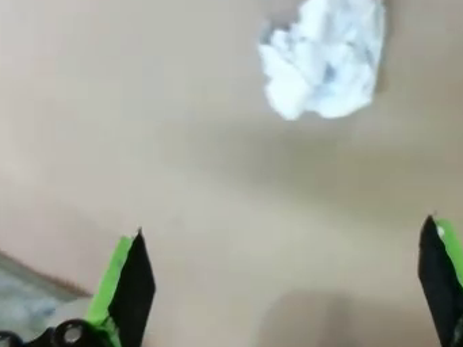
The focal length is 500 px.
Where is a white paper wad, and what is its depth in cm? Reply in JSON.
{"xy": [326, 50], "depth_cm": 19.9}
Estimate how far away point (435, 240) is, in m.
0.123
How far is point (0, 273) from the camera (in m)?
0.285
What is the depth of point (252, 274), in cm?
25.2
